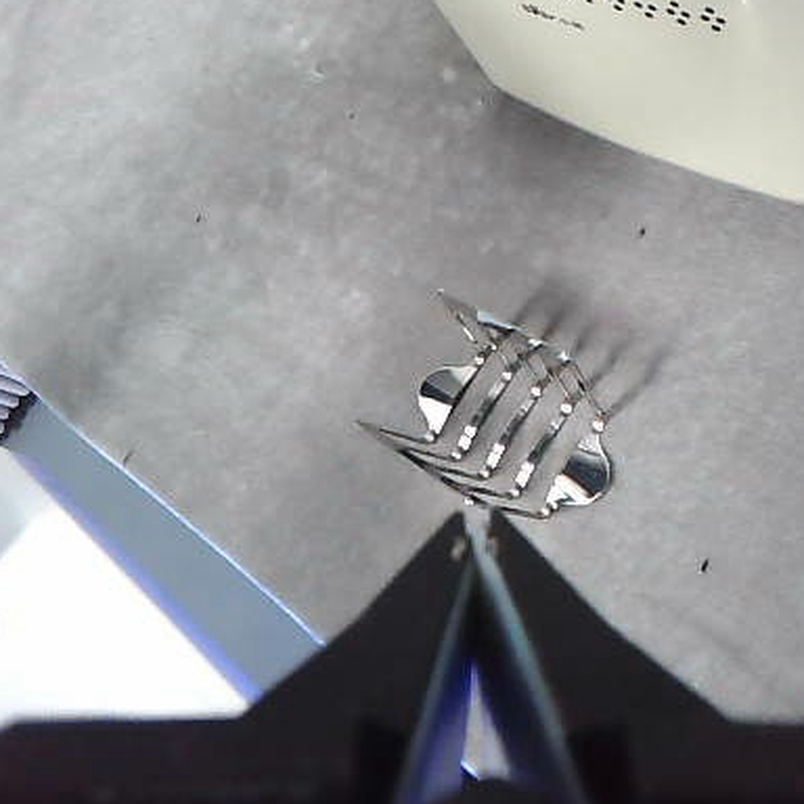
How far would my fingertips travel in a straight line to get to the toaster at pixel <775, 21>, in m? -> ~0.246 m
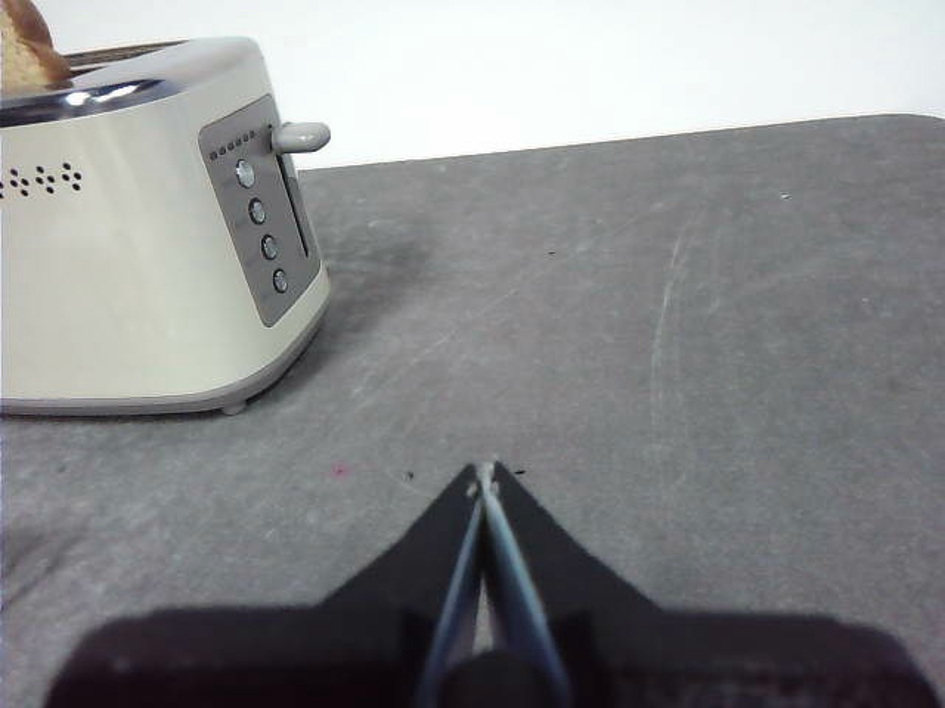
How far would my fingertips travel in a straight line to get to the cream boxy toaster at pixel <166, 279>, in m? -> ~0.266 m
